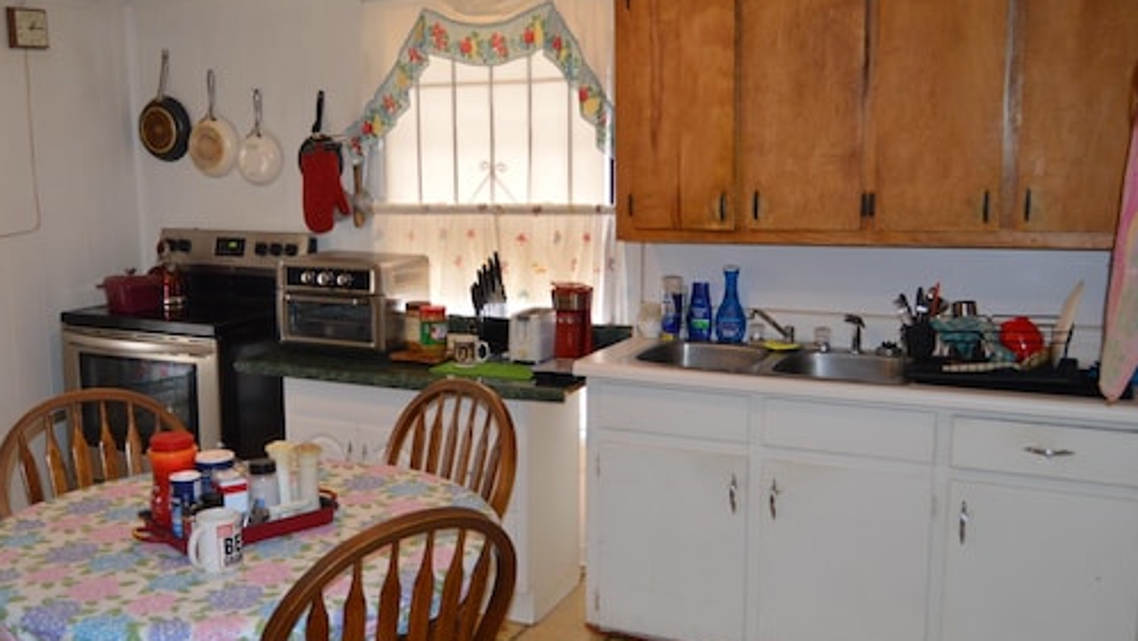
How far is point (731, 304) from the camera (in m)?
3.701
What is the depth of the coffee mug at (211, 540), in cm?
214.7
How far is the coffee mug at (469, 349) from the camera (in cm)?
386.7
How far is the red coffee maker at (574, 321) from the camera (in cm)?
377.9
